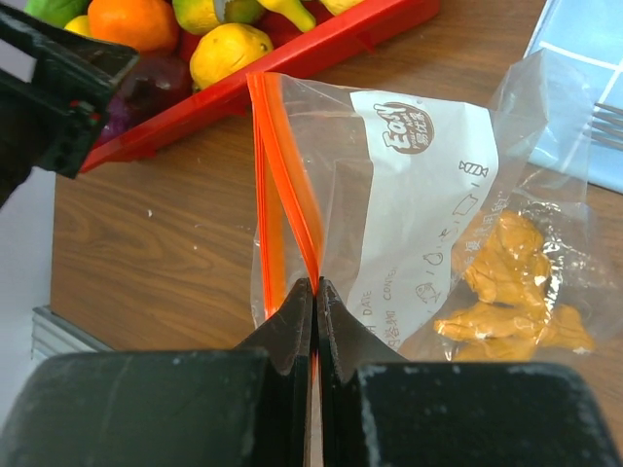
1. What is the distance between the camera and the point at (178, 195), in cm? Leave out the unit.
46.4
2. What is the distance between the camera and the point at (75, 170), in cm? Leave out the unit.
32.3
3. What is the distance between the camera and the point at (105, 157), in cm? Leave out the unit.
40.2
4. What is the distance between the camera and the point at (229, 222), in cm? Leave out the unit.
43.1
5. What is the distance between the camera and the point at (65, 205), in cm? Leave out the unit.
58.2
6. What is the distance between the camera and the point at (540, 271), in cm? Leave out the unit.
26.2
